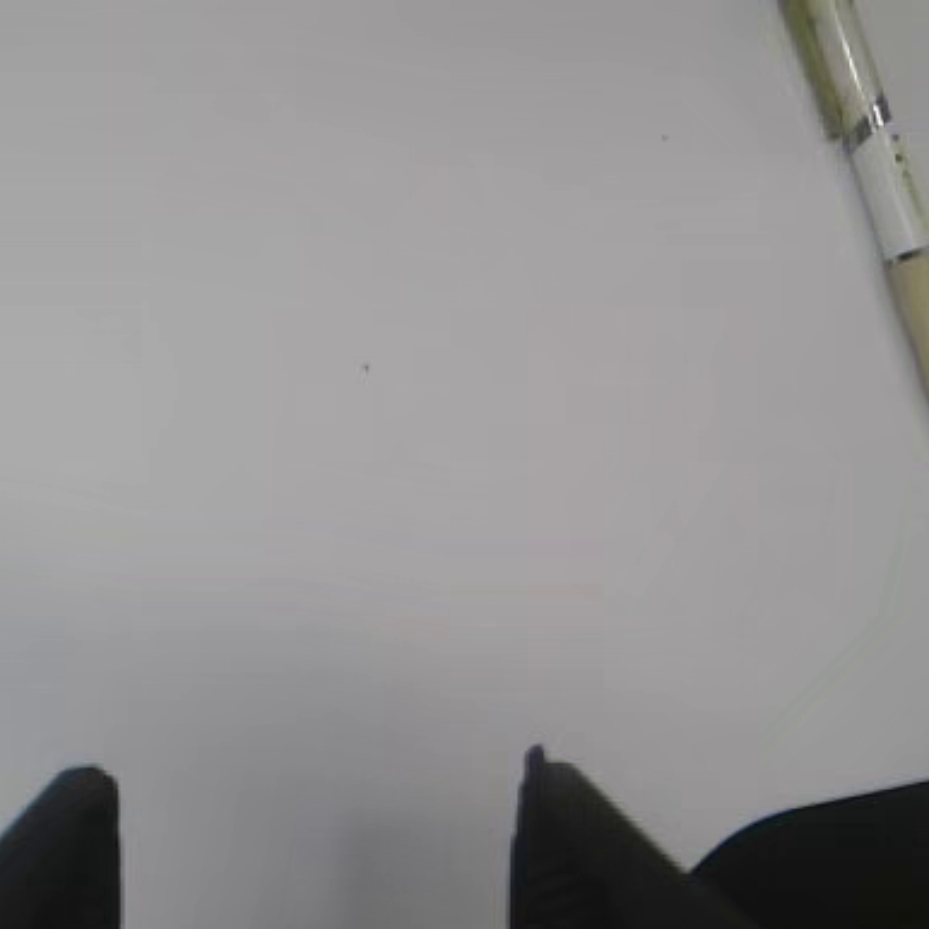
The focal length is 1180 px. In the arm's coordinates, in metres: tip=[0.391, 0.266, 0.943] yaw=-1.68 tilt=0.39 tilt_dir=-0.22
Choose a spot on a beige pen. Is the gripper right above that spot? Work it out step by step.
Beige pen: pixel (838, 61)
Where the gripper would land: (275, 680)
Offset right in the image ≈ 0.141 m
Offset up in the image ≈ 0.157 m
Image right, in the arm's axes = (cos(yaw), sin(yaw)) = (cos(-1.68), sin(-1.68)) = (-0.109, -0.994)
Image up, in the arm's axes = (-sin(yaw), cos(yaw)) = (0.994, -0.109)
Move = offset right × image right + offset up × image up = 0.141 × (-0.109, -0.994) + 0.157 × (0.994, -0.109) = (0.141, -0.157) m
Target = tip + move = (0.391, 0.266) + (0.141, -0.157) = (0.532, 0.109) m
Length of the move = √(0.141² + (-0.157)²) = 0.211 m
Lined up (within 0.02 m)? 0.211 ≥ 0.02, so no
